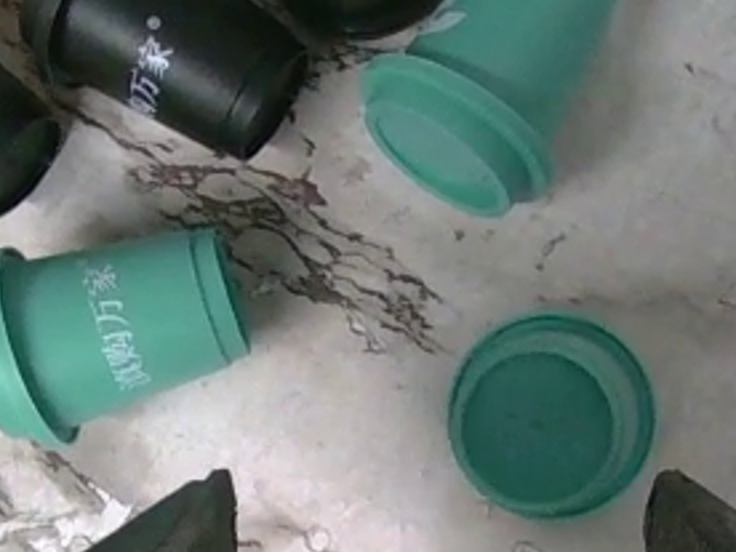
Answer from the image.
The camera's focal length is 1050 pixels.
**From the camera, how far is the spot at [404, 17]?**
198mm

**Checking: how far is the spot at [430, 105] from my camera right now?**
167mm

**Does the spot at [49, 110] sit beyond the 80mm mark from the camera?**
yep

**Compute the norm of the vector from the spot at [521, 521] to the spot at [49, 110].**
115mm

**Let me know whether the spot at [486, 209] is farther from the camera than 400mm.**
nope

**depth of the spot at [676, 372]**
186mm

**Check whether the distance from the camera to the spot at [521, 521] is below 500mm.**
yep

